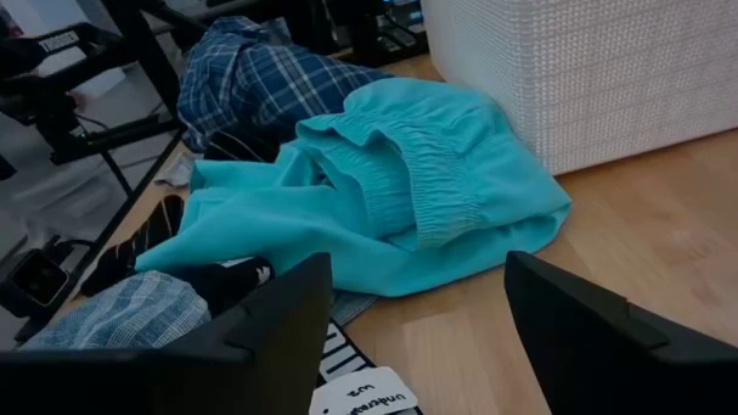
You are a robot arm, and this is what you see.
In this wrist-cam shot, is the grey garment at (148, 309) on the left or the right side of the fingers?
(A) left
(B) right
(A) left
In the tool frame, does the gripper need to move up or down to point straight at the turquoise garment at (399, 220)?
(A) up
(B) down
(B) down
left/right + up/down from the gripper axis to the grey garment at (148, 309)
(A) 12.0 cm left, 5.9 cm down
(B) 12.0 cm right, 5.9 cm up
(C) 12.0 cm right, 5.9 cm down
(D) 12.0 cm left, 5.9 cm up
(A) 12.0 cm left, 5.9 cm down
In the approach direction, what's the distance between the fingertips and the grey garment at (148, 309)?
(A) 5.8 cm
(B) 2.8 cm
(A) 5.8 cm
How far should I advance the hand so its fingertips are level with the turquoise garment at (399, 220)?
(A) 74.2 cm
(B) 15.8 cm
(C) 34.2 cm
(B) 15.8 cm
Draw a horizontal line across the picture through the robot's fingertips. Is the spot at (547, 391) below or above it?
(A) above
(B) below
(B) below
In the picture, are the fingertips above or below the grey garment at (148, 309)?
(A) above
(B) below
(A) above
